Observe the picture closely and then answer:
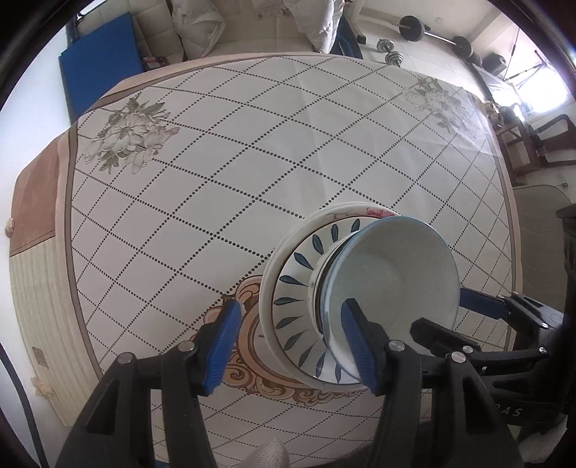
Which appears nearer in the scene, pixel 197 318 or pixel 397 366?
pixel 397 366

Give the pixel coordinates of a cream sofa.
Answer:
[230, 28]

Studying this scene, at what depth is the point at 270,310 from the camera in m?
0.194

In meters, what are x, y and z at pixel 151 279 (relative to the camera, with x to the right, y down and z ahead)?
(-0.168, 0.042, 0.229)

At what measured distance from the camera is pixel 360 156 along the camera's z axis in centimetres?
25.1

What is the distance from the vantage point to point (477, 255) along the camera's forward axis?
26.4 centimetres

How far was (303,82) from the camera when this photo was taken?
0.249 metres

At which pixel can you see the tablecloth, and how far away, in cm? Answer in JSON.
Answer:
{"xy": [223, 172], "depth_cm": 23.9}

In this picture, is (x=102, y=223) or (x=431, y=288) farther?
(x=102, y=223)

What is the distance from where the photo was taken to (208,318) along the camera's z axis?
23.4cm

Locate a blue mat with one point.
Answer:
(100,68)

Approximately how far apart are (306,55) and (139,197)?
32.2 centimetres

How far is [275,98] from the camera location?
24.5 cm

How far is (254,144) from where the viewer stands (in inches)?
9.53

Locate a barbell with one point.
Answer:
(417, 28)

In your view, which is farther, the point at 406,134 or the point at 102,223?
the point at 406,134

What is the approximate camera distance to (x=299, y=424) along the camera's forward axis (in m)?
0.236

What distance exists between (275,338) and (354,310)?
0.369 feet

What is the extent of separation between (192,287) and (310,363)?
0.509 feet

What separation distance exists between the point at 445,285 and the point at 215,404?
0.301m

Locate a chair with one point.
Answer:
[532, 140]

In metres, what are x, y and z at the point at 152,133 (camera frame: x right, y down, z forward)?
(-0.188, -0.154, 0.232)
